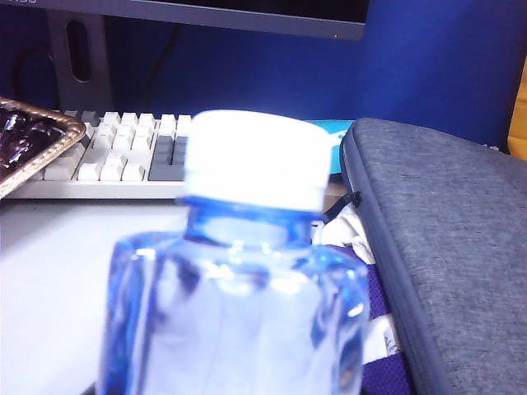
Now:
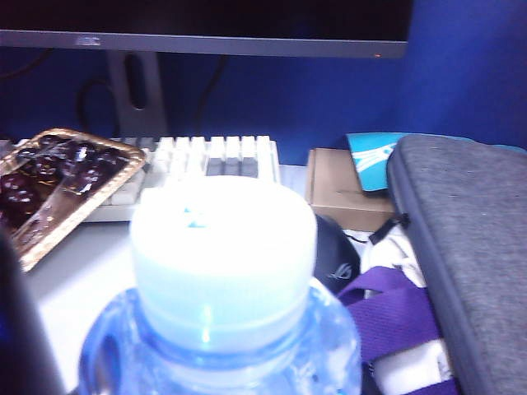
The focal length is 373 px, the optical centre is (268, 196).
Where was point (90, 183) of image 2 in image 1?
[20, 154]
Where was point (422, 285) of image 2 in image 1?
[371, 262]
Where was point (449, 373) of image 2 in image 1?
[395, 347]
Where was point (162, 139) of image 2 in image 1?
[107, 114]
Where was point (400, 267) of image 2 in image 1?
[350, 245]
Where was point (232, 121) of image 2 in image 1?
[184, 99]
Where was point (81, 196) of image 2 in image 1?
[9, 168]
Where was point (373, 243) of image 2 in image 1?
[325, 222]
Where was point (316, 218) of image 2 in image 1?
hidden
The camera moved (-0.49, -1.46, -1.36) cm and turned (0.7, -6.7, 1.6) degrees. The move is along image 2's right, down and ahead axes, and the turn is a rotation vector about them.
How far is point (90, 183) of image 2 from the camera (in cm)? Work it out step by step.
Match in image 1: (20, 154)
Lens distortion: small
With the camera's turn undone = (20, 154) rotated by (-0.7, 6.7, -1.6) degrees = (78, 167)
Shift in y = 167 - 183 = -16 px
Pixels from centre = 167 - 196 = -29 px
Depth = (focal length · move down - pixels from centre · move ahead) / shift = (373 · (-1.46) - (-29) · (-1.36)) / (-16) = (-544.58 - 39.44) / (-16) = -584.02 / (-16) = 36.5 cm
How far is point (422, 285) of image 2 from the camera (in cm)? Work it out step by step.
Match in image 1: (371, 262)
Lens distortion: small
With the camera's turn undone = (371, 262) rotated by (-0.7, 6.7, -1.6) degrees = (422, 266)
Shift in y = 266 - 285 = -19 px
Pixels from centre = 266 - 196 = 70 px
Depth = (focal length · move down - pixels from centre · move ahead) / shift = (373 · (-1.46) - 70 · (-1.36)) / (-19) = (-544.58 - (-95.2)) / (-19) = -449.38 / (-19) = 23.7 cm
